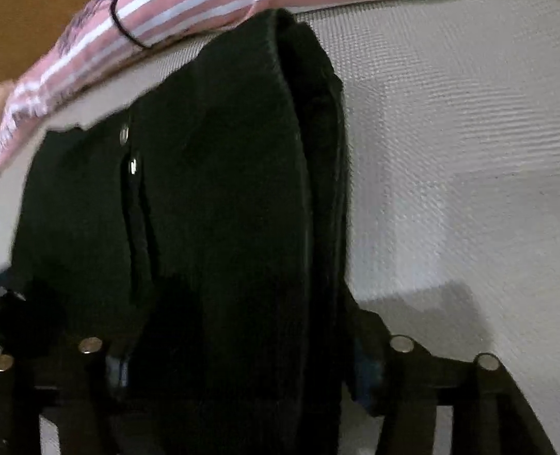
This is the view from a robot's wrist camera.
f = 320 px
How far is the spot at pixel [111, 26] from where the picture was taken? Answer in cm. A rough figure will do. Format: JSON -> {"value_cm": 21}
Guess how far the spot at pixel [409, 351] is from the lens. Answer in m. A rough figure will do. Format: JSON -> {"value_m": 0.08}
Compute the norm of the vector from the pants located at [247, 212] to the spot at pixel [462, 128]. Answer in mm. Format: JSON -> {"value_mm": 110}
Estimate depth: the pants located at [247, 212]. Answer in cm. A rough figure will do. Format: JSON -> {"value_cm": 10}
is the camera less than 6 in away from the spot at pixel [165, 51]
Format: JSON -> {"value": false}
